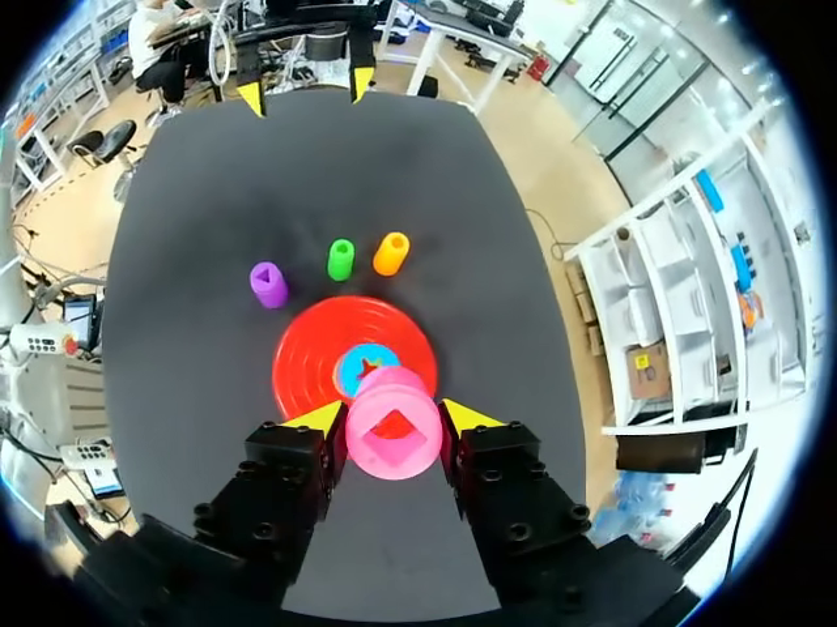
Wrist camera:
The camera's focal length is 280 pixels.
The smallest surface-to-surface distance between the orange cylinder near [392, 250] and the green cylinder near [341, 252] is 2.9 centimeters.
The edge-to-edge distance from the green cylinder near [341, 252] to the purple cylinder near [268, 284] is 4.8 centimeters.
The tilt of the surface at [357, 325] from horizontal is 4°.
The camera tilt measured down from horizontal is 67°.
